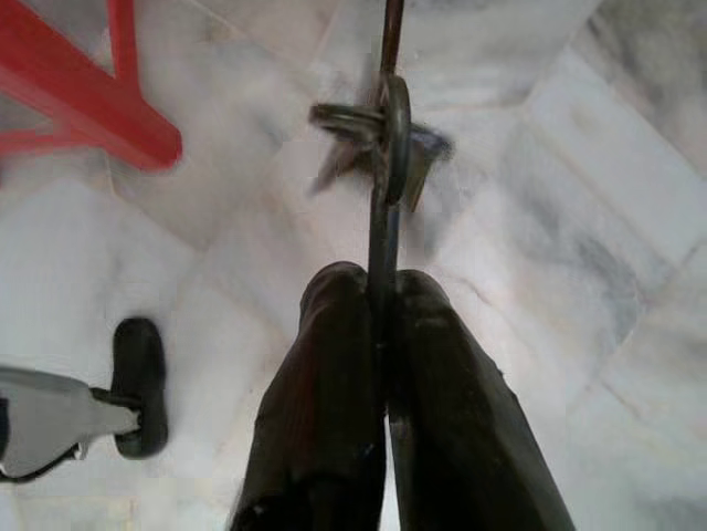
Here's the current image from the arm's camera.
I want to know how far the spot at pixel 410,242 is from the camera. Round it. Say it as you would aloud.
Sixty-seven centimetres.

distance the spot at pixel 201,208 and the spot at pixel 599,217
Round it. Say it as you would aloud.
Sixty centimetres.

Please determine how far apart the spot at pixel 474,282 and the spot at pixel 410,242 are. Round it. Say it as you would aloud.
Eleven centimetres.

